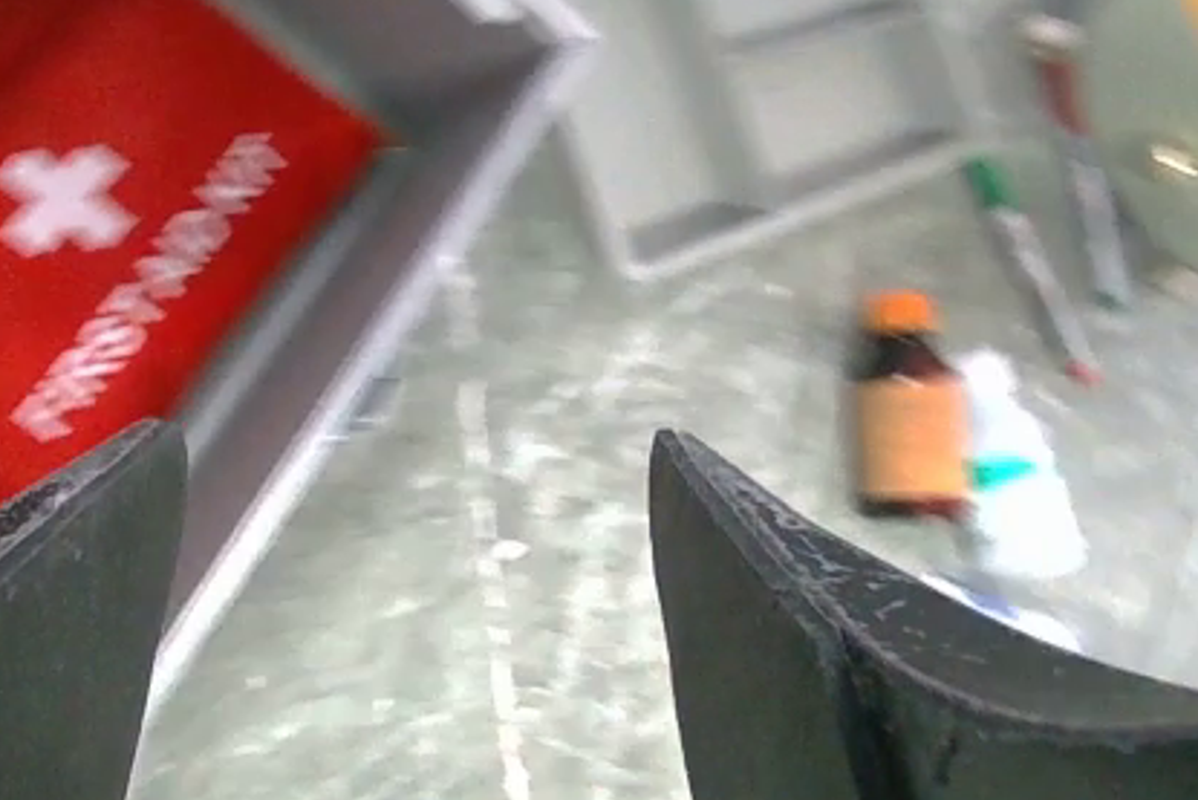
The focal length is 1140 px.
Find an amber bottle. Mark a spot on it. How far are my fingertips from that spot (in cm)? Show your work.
Where the fingertips would meet: at (471, 456), depth: about 14.9 cm
Amber bottle: at (910, 394), depth: about 48.4 cm
Forward = object depth - fingertip depth = 48.4 - 14.9 = 33.5 cm
Right of the fingertips: about 19.1 cm
Down from the fingertips: about 1.6 cm
Straight-line distance = sqrt(forward^2 + right^2 + down^2) = sqrt(33.5^2 + 19.1^2 + 1.6^2) = 38.6 cm
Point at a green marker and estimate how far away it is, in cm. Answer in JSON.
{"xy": [1014, 226], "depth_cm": 57.7}
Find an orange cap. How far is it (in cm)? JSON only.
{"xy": [890, 313], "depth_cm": 49.8}
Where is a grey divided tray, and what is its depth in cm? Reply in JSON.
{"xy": [783, 82], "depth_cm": 52.5}
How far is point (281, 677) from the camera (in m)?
0.380
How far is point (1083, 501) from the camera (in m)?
0.582
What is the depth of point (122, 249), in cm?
34.2
